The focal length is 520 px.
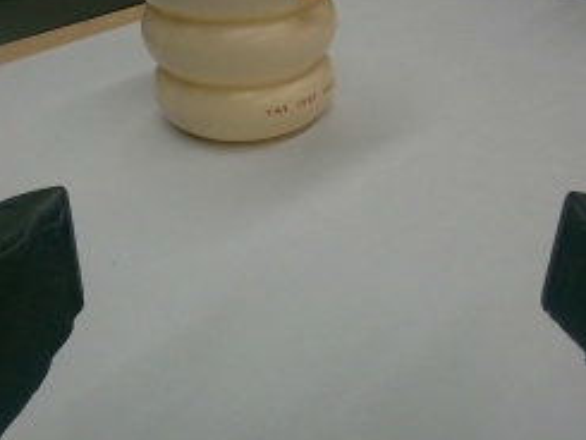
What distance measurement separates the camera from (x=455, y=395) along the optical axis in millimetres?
163

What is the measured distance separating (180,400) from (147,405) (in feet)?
0.035

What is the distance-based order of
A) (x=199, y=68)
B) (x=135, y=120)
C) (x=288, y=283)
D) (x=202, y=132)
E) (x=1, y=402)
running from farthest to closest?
1. (x=135, y=120)
2. (x=202, y=132)
3. (x=199, y=68)
4. (x=288, y=283)
5. (x=1, y=402)

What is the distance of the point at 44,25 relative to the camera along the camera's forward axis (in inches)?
64.37

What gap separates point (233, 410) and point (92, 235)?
0.109 meters

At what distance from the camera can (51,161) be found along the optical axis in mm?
273

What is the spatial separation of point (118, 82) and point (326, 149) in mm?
163

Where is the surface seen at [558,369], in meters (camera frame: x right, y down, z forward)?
(0.086, 0.049, 0.169)

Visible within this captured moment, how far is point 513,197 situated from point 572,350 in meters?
0.085

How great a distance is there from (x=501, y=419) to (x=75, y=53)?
37.5cm

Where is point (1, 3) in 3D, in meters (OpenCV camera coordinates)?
(-0.862, -0.639, 1.513)

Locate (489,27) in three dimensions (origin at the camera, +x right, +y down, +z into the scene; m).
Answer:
(0.150, -0.148, 0.407)

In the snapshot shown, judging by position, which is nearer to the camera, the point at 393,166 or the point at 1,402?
the point at 1,402

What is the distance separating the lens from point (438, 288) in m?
0.198

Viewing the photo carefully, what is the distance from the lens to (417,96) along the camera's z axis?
1.049ft

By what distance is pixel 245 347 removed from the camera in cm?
17.7

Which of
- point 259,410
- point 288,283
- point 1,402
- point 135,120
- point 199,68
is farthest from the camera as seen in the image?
point 135,120

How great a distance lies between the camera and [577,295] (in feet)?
0.279

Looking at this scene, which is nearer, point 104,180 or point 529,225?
point 529,225

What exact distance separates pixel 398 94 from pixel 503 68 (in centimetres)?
8.3

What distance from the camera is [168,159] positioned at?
0.272 meters

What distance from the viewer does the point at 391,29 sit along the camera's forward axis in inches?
16.14

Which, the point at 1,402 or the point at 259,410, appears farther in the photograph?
the point at 259,410
